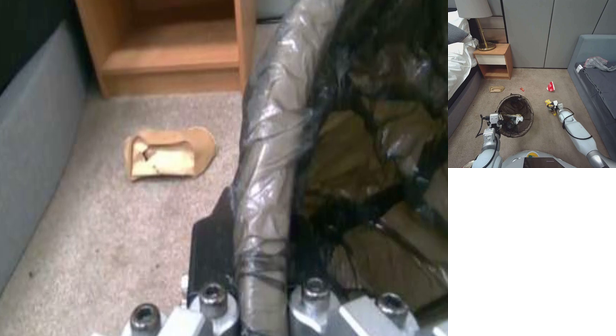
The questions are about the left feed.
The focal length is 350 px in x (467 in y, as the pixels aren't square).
Measured from the camera, the point at (17, 299) is 61.6 cm away.
The distance from the camera to the point at (151, 175) is 78.7 cm.
In this photo, of the point at (138, 256) and the point at (109, 187), the one closer to the camera is the point at (138, 256).
Seen from the camera, the point at (78, 129) lies at a depth of 89.9 cm.
Of the point at (18, 146) and the point at (87, 68), the shallower in depth is the point at (18, 146).
The distance separating the point at (18, 146) and the point at (138, 256) is roughly 28.4 cm.
The direct distance between the point at (17, 299) and the point at (78, 129) works out to 37.6 cm.
A string stretched from the point at (151, 175) to the point at (87, 68) would measure 40.3 cm.
